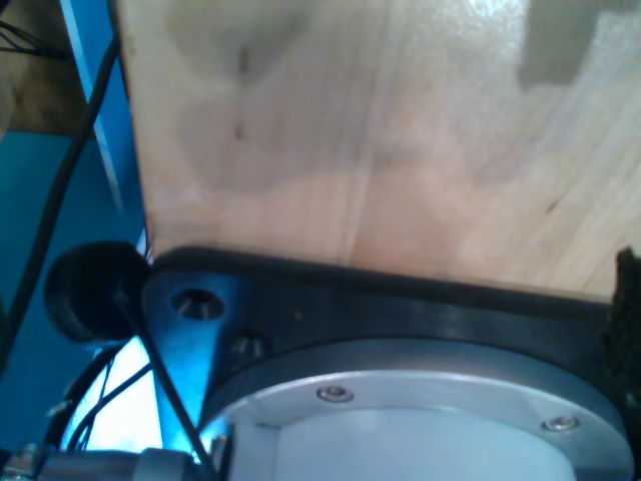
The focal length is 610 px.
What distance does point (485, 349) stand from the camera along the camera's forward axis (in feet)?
0.437

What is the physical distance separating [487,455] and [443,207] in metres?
0.064

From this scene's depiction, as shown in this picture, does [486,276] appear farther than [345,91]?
Yes

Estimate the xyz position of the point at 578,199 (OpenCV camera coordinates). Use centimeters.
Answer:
(4.2, -0.7, 9.9)

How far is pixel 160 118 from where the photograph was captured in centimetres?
9.3

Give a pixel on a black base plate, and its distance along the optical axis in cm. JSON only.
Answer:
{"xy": [401, 302], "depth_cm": 11.5}

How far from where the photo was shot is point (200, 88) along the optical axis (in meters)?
0.089

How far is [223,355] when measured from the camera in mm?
133

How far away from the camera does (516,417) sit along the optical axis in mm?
143

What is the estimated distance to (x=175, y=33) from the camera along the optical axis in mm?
83

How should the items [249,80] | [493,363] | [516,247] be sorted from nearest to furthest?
[249,80]
[516,247]
[493,363]

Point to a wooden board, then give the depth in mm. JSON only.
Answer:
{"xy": [381, 131], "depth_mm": 92}

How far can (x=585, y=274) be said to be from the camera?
0.368ft

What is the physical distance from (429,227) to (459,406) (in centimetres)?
5.4

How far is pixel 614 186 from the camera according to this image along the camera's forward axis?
9.7 cm

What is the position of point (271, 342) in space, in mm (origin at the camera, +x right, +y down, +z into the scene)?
(-10, 21, 129)

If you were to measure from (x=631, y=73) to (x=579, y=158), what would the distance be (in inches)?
0.59

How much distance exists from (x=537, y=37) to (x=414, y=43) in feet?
0.052

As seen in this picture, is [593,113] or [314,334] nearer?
[593,113]
